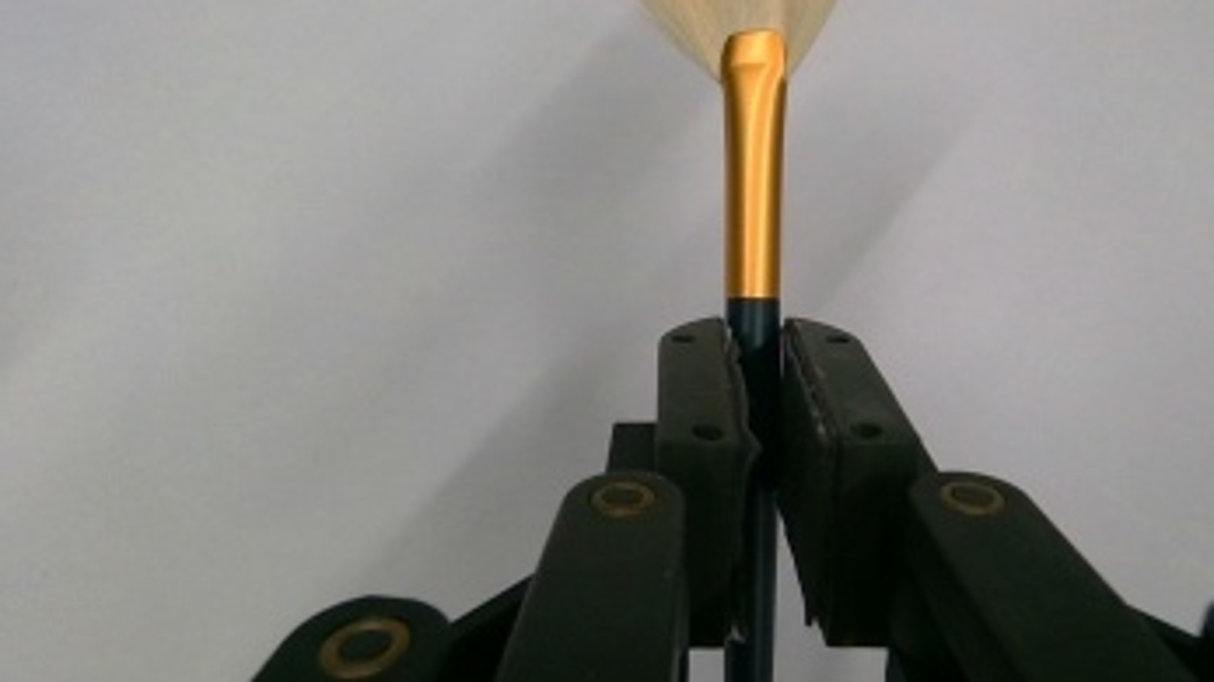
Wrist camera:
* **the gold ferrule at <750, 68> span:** 0.031 m
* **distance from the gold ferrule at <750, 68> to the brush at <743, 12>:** 0.007 m
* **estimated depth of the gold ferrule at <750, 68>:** 0.089 m
